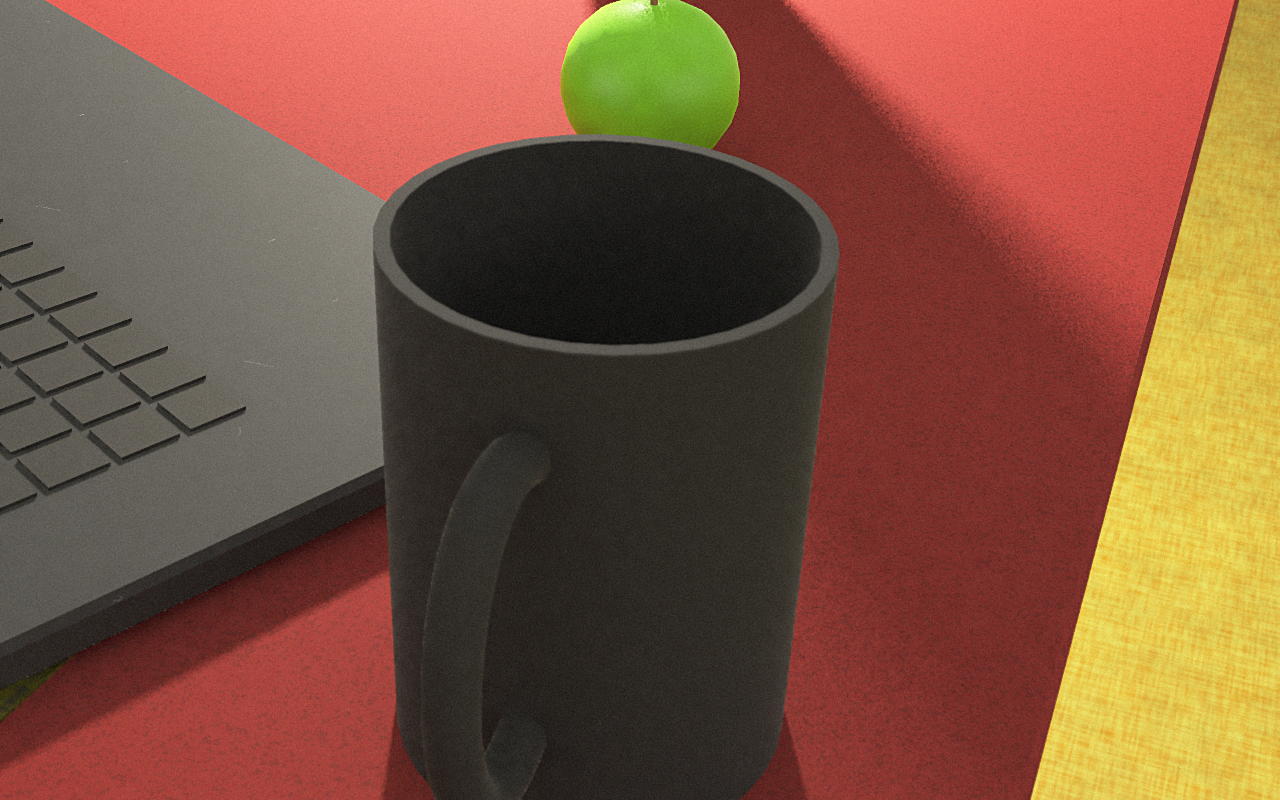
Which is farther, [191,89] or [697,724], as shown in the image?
[191,89]

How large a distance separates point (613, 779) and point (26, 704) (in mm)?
130

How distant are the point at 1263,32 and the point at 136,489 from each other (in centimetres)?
236.8

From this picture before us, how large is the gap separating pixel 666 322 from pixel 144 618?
0.135m

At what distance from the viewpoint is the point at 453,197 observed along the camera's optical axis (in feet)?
1.069

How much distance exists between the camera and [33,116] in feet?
1.872

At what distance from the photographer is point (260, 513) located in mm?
394

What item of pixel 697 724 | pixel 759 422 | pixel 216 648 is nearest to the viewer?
pixel 759 422

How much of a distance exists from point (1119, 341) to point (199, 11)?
0.402 metres

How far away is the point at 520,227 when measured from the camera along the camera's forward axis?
340 mm

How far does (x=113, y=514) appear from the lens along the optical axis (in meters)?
0.391

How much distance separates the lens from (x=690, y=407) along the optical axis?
0.907 ft

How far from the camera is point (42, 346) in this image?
44.8cm

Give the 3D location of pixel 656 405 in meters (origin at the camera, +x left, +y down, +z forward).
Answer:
(-0.003, 0.001, 0.274)

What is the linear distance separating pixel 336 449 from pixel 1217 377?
1.394 metres

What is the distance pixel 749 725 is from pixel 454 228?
0.114 metres

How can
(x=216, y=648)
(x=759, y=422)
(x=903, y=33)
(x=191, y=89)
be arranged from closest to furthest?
(x=759, y=422)
(x=216, y=648)
(x=191, y=89)
(x=903, y=33)

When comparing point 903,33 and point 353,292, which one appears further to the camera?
point 903,33

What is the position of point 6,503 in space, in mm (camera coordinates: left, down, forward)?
(147, 24, 391)

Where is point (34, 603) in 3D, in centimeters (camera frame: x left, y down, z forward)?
(13.1, 4.4, 36.4)

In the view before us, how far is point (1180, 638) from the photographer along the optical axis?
4.346ft

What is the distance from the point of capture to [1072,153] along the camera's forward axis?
2.008ft

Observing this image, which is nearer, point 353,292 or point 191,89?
point 353,292
